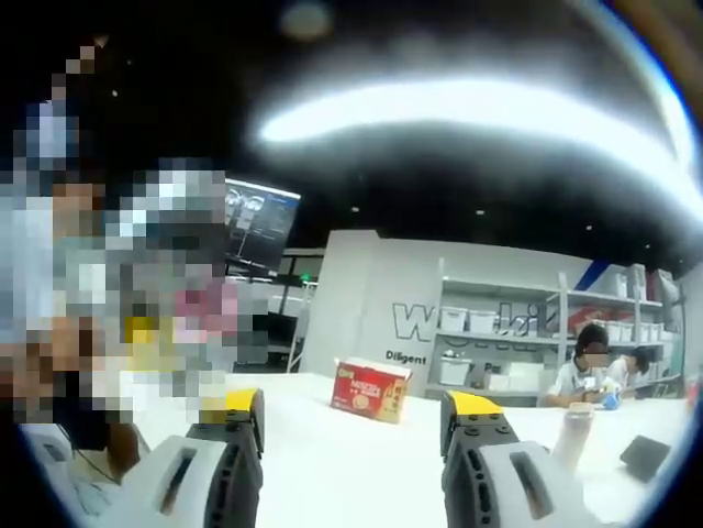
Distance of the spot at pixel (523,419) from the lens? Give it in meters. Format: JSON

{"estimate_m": 0.66}

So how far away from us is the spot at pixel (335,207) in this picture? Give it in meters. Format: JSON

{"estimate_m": 2.99}

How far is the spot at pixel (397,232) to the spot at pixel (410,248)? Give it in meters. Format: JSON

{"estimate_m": 0.29}

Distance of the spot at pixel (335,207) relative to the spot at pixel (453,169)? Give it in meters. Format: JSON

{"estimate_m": 1.61}

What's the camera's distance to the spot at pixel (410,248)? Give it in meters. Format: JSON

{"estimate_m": 3.22}

